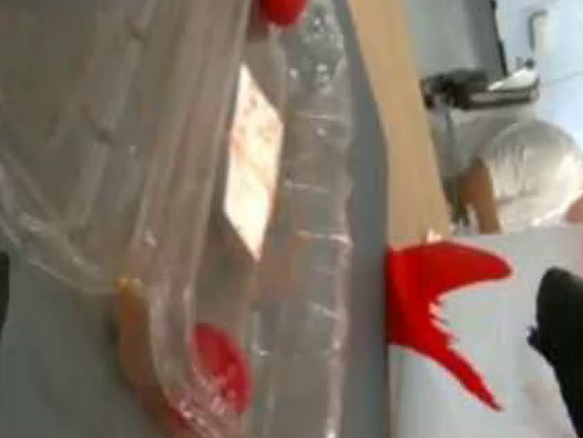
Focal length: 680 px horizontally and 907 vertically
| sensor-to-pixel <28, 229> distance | 14.9 cm |
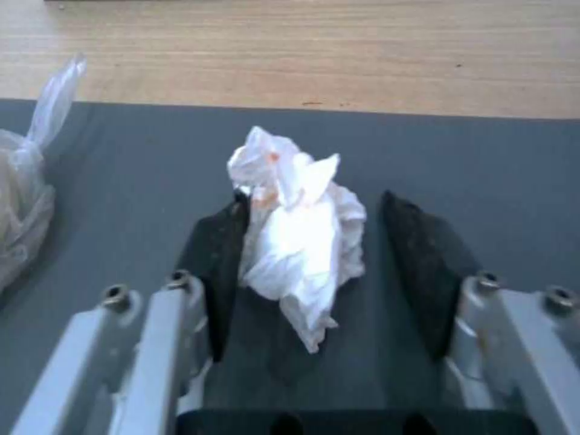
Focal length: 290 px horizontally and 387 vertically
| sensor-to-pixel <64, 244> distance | 12.5 cm |
